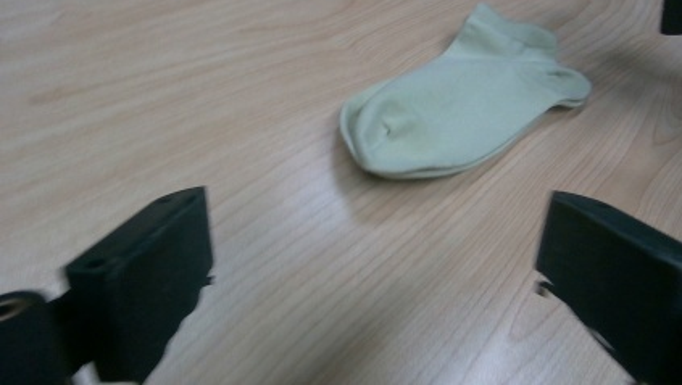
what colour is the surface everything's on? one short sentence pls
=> it's a light brown with a wood grain.
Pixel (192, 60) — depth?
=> 20.4 centimeters
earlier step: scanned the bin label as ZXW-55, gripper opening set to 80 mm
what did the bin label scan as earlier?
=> ZXW-55
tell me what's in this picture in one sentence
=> a pale green sock lies on a light wood-grain surface, with two dark gripper fingers showing at the left and right edges.
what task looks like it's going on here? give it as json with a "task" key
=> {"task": "picking up or handling a sock"}
